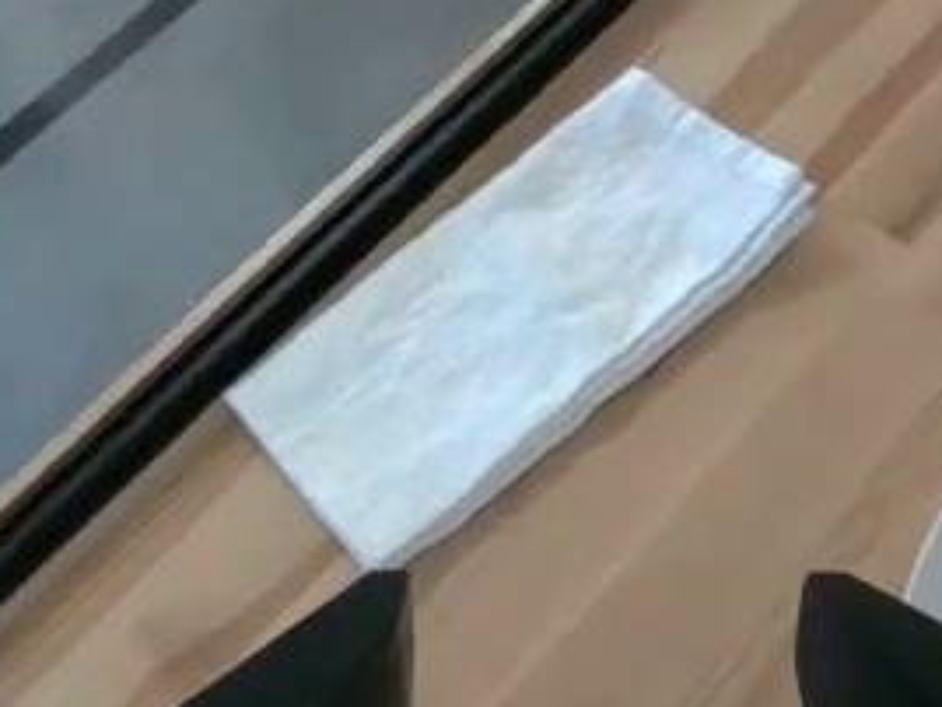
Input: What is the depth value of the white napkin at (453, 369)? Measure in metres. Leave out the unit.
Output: 0.463
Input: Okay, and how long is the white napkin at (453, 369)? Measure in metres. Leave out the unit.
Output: 0.235
